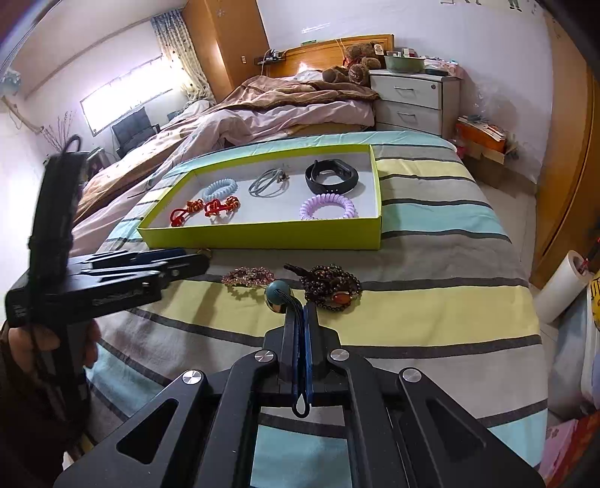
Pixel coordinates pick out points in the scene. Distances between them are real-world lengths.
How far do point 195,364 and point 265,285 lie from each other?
8.3 cm

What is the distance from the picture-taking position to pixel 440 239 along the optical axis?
0.17 meters

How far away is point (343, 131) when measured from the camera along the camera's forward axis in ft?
3.33

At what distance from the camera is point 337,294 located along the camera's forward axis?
15.4cm

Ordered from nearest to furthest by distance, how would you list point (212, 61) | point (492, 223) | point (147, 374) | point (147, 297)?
point (147, 297) < point (147, 374) < point (492, 223) < point (212, 61)

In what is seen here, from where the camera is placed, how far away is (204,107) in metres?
2.11

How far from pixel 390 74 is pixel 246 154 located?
3.171 feet

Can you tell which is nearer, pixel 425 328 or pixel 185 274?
pixel 425 328

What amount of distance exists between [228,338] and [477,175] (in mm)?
1448

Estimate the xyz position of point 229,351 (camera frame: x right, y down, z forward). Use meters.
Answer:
(-0.049, 0.071, 0.148)

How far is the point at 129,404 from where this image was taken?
121mm

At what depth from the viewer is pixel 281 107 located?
2.898ft

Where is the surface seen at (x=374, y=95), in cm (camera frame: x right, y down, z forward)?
(39.3, -80.4, 93.9)

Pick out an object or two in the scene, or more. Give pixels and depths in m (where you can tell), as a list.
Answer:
- lime-green tray (263,237): 0.198 m
- teal bead (278,294): 0.122 m
- dark bead bracelet (332,287)

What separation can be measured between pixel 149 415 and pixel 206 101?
2.97 metres

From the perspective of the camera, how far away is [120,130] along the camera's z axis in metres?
1.73

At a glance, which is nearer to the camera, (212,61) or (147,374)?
(147,374)

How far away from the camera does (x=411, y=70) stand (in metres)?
0.74
